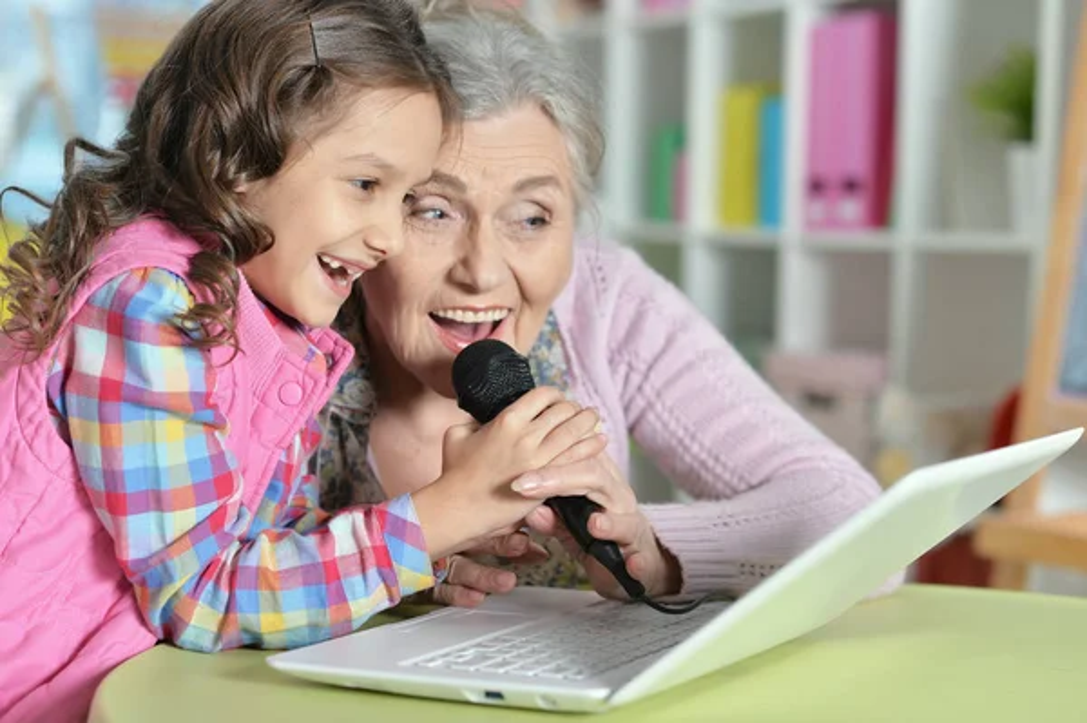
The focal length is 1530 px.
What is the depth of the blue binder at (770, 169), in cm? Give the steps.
Endpoints: (772, 94), (770, 228)
Physical span ~ 31.3 cm
Apparent span = sqrt((772 - 770)**2 + (228 - 94)**2) = 134 px
Distance from the camera = focal length * physical span / apparent span = 1530 * 31.3 / 134 = 357.4 cm
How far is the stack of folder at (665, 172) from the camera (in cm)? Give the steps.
Endpoints: (667, 125), (663, 220)
Physical span ~ 25.0 cm
Apparent span = sqrt((667 - 663)**2 + (220 - 125)**2) = 95 px
Distance from the camera = focal length * physical span / apparent span = 1530 * 25.0 / 95 = 402.6 cm
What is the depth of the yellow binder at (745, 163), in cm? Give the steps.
Endpoints: (745, 84), (734, 228)
Physical span ~ 35.0 cm
Apparent span = sqrt((745 - 734)**2 + (228 - 84)**2) = 144 px
Distance from the camera = focal length * physical span / apparent span = 1530 * 35.0 / 144 = 371.9 cm
